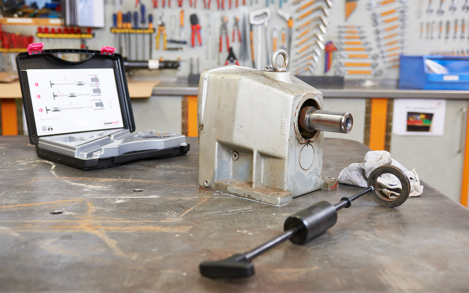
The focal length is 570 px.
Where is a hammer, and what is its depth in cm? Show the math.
Location: (306, 221)
Edge pixels: (206, 275), (401, 170)
Span in pixels = √((401 - 206)² + (275 - 170)²) = 221 px
Real span ≈ 33.4 cm
Distance from the camera = focal length · real span / span in pixels = 570 · 33.4 / 221 = 86.1 cm
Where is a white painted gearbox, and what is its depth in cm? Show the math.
Location: (257, 135)
Edge pixels: (222, 66), (291, 201)
Span in pixels = √((291 - 222)² + (201 - 66)²) = 152 px
Real span ≈ 27.3 cm
Distance from the camera = focal length · real span / span in pixels = 570 · 27.3 / 152 = 102.4 cm
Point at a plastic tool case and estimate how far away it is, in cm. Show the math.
Location: (85, 110)
Edge pixels: (16, 61), (168, 157)
Span in pixels = √((168 - 16)² + (157 - 61)²) = 180 px
Real span ≈ 42.3 cm
Distance from the camera = focal length · real span / span in pixels = 570 · 42.3 / 180 = 133.9 cm
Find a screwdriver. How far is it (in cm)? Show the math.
Location: (143, 28)
Edge pixels: (142, 4), (143, 59)
Span in pixels = √((143 - 142)² + (59 - 4)²) = 55 px
Real span ≈ 26.0 cm
Distance from the camera = focal length · real span / span in pixels = 570 · 26.0 / 55 = 269.5 cm
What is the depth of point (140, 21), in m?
2.73
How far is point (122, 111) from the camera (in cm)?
144.4
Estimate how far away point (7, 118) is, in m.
2.33
